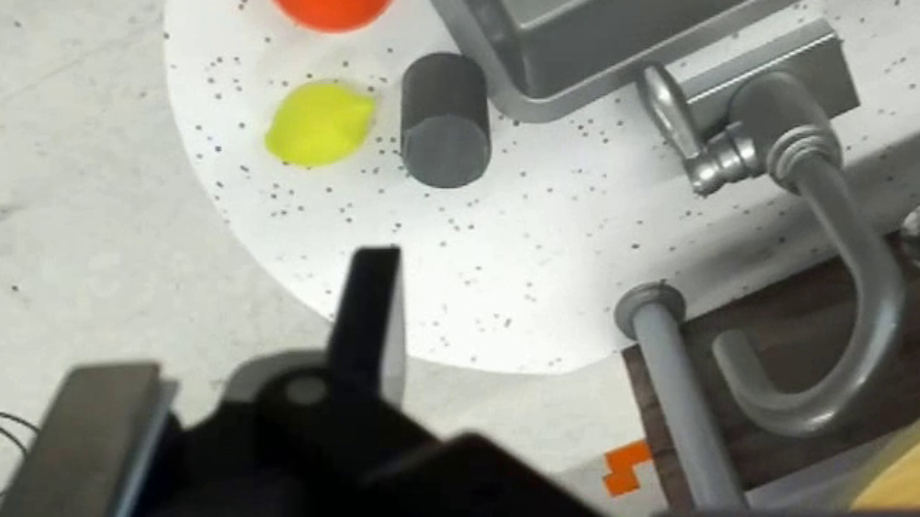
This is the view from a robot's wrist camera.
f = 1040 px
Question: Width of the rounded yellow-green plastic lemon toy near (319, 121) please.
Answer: 4.7 centimeters

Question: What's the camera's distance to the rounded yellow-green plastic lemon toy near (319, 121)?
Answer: 52.2 centimeters

